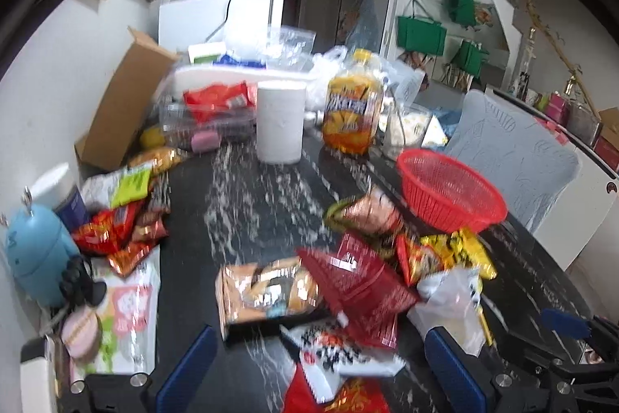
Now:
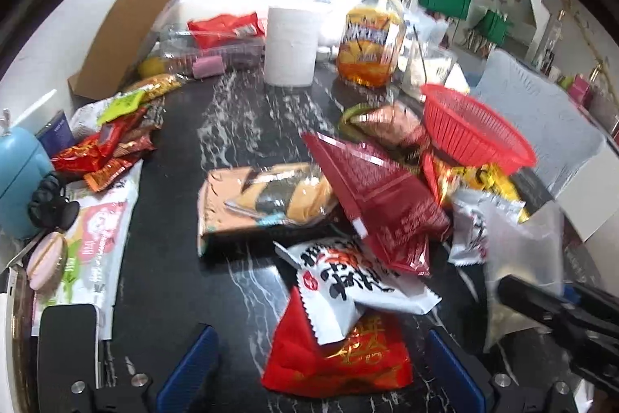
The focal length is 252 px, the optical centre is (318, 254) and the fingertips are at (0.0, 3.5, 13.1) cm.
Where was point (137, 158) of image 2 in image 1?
[154, 244]
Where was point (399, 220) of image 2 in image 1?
[371, 311]
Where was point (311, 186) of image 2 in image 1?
[305, 280]
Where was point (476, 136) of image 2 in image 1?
[447, 206]
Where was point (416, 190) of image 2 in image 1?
[385, 285]
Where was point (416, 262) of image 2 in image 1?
[387, 337]
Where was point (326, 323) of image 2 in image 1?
[321, 388]
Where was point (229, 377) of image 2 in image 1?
out of view
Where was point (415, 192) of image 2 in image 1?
[384, 287]
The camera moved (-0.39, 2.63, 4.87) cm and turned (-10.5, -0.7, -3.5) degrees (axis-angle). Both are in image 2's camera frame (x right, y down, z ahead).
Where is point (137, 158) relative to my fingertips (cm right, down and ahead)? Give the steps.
Same point in image 1: (154, 244)
Lens distortion: too large to triangulate
Estimated depth ≈ 18.0 cm
Right of the camera ≈ -17.2 cm
Down from the camera ≈ -9.1 cm
From the fingertips = (right, down, depth) − fingertips = (-17.2, -9.1, 18.0) − (0.0, 3.5, 13.1) = (-17.2, -12.6, 4.9) cm
Is that point where the fingertips would close? no
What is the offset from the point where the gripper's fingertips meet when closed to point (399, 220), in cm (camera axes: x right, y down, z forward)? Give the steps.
Same point in image 1: (371, 311)
Lens distortion: too large to triangulate
Estimated depth ≈ 11.5 cm
Right of the camera ≈ 3.9 cm
Down from the camera ≈ -1.6 cm
From the fingertips = (right, down, depth) − fingertips = (3.9, -1.6, 11.5) − (0.0, 3.5, 13.1) = (3.9, -5.1, -1.6) cm
Is that point where the fingertips would close? no
